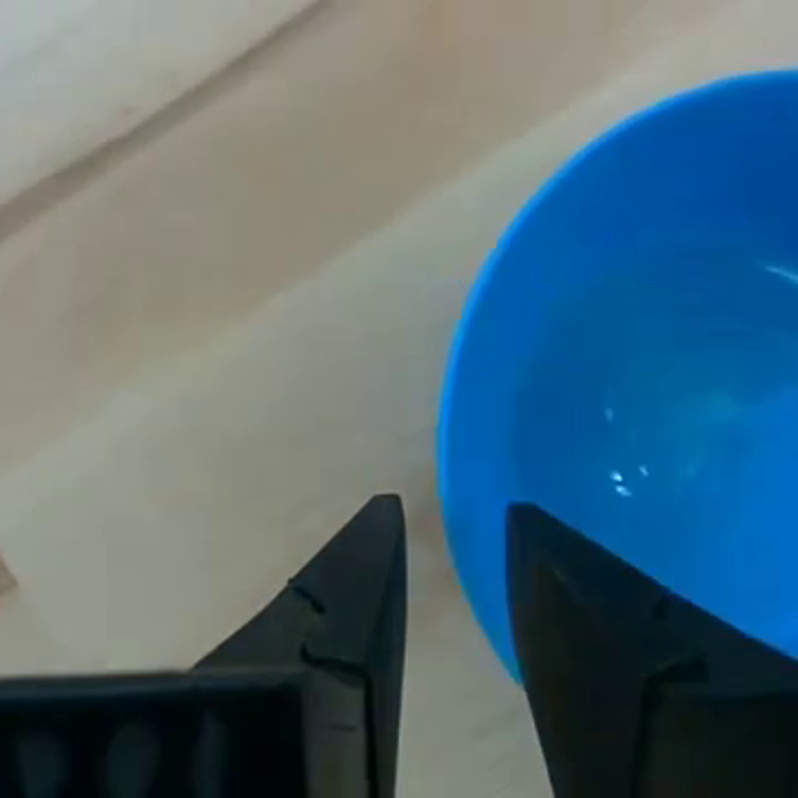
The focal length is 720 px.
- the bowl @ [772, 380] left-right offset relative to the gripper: 7.2 cm right
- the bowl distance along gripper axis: 5.4 cm
